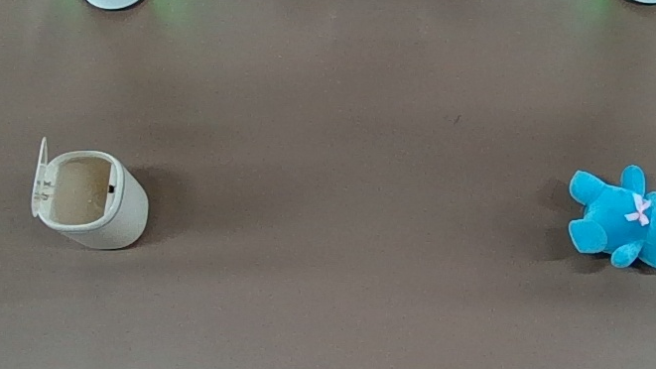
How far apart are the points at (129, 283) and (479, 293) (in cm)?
58.7
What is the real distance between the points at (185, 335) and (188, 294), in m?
0.069
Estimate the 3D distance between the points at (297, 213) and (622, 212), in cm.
53.7
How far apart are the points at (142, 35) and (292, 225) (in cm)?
50.5
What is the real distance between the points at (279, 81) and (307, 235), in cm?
30.7
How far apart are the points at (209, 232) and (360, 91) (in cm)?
37.6
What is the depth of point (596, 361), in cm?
103.3
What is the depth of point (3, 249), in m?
1.123
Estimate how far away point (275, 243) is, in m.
1.121
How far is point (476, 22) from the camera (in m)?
1.269
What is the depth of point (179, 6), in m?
1.291
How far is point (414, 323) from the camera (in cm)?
106.4
